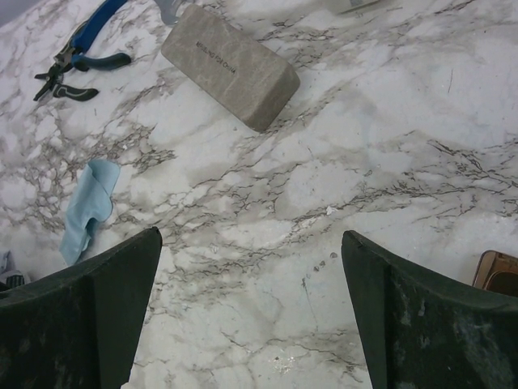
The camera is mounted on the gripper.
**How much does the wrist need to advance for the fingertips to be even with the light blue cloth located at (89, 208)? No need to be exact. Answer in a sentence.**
For the fingertips to be even with the light blue cloth located at (89, 208), the arm must advance 7 inches.

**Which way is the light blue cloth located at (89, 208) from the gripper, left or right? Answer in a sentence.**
Relative to the end effector, the light blue cloth located at (89, 208) falls on the left.

